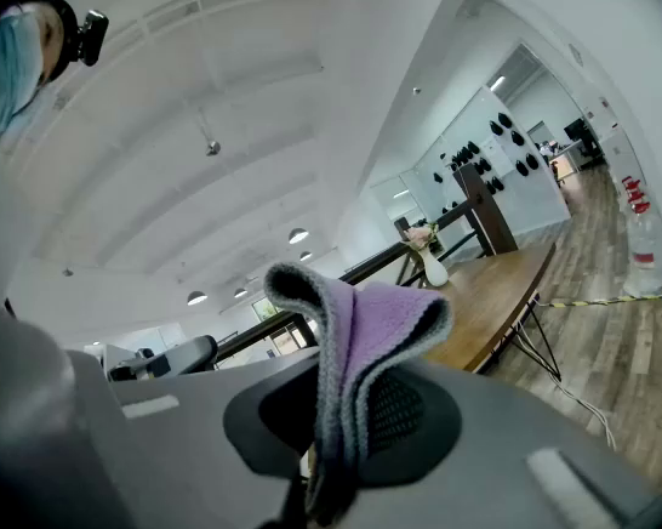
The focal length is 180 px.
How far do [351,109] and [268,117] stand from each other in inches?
62.53

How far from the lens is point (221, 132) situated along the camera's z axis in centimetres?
265.5

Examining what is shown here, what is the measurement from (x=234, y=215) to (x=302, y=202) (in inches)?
80.75

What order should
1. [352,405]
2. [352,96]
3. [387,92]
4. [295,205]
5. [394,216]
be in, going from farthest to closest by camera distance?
[295,205], [394,216], [352,96], [387,92], [352,405]

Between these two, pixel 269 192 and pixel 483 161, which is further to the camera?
pixel 269 192

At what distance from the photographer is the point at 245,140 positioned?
9.995 feet

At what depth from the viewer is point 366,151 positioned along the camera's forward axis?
256.3cm

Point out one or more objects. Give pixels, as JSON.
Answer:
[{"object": "cloth", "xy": [361, 323]}]

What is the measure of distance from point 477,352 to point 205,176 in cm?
474.0

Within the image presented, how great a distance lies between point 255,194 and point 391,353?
5141 mm

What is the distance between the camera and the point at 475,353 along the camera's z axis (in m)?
0.41

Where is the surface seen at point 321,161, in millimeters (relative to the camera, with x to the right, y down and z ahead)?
(-254, -2485, 4115)

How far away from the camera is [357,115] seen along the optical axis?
226.8cm

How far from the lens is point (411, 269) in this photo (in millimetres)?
2729

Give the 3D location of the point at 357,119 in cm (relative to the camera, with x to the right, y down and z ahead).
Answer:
(35.6, -220.3, 232.8)

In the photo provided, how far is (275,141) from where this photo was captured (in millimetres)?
3386

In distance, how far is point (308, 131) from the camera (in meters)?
3.51

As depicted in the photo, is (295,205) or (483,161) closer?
(483,161)
